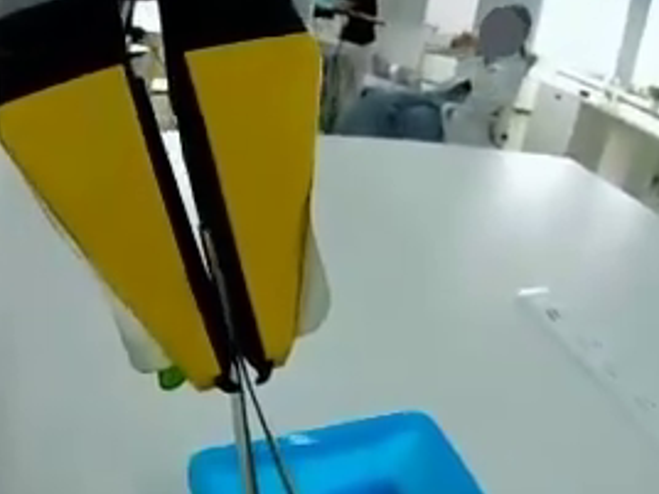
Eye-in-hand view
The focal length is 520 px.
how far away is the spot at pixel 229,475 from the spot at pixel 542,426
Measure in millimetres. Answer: In the real scene, the spot at pixel 542,426 and the spot at pixel 229,475 are separated by 228 millimetres, point to point.
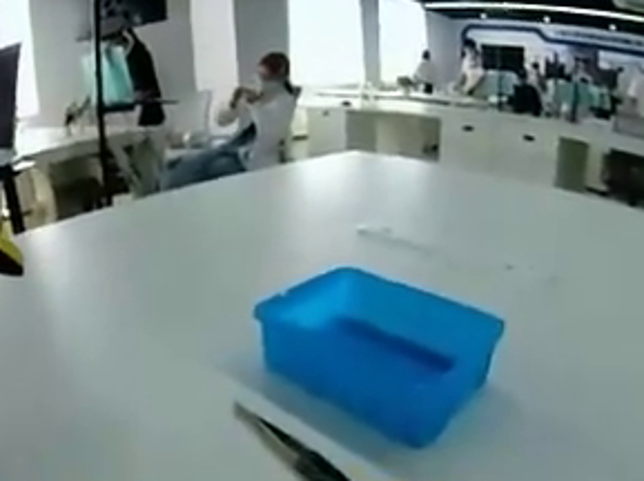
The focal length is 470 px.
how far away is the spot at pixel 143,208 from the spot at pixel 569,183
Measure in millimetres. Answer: In the real scene, the spot at pixel 569,183 and the spot at pixel 143,208 are separated by 2580 millimetres, point to point.
